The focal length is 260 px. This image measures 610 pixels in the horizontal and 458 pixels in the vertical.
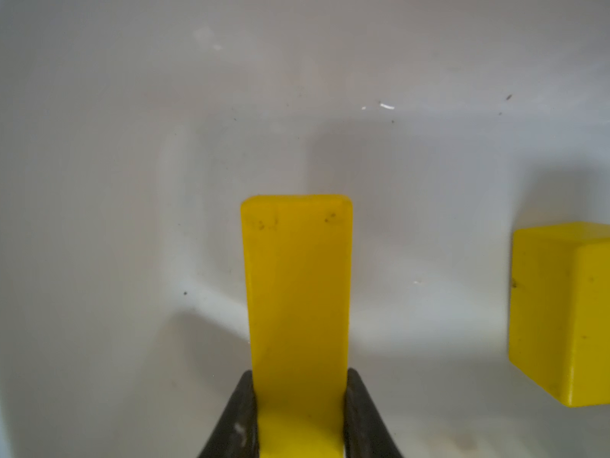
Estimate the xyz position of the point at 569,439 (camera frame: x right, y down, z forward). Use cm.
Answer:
(12.6, 9.3, 12.0)

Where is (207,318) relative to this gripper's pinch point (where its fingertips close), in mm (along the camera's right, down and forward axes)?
(-43, -16, 22)

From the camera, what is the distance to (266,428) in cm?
7.5

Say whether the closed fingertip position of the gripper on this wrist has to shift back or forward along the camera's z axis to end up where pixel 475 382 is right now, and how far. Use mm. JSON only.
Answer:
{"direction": "forward", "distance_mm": 25}

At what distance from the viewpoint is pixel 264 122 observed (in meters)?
0.099

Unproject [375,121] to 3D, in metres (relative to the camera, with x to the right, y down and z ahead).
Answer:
(0.027, -0.038, 0.099)

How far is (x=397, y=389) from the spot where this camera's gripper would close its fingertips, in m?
0.053

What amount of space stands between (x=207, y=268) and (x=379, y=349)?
0.083 m

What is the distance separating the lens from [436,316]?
0.369ft

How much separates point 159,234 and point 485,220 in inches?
5.33

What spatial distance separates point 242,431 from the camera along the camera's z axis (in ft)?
0.218

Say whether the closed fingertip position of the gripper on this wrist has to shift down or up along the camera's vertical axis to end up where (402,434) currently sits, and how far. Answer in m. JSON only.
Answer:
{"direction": "down", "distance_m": 0.040}

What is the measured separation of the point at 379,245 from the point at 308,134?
0.051 metres

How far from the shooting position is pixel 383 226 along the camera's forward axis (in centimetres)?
10.6

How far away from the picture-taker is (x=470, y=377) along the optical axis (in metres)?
0.118

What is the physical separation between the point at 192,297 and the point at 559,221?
0.156m

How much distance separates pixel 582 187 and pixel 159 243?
172 millimetres

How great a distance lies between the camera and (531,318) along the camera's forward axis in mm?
101

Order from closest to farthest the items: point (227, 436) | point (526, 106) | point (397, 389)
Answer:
point (227, 436) < point (526, 106) < point (397, 389)

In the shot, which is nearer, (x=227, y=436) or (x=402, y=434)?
(x=227, y=436)

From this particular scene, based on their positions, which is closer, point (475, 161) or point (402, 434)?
point (475, 161)

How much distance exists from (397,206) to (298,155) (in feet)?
0.144

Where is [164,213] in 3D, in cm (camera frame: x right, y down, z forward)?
(-5.9, -0.6, 10.7)

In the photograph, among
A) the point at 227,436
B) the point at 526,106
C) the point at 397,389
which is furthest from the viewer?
the point at 397,389

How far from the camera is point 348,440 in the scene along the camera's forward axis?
0.079 metres

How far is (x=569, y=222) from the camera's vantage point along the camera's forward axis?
103mm
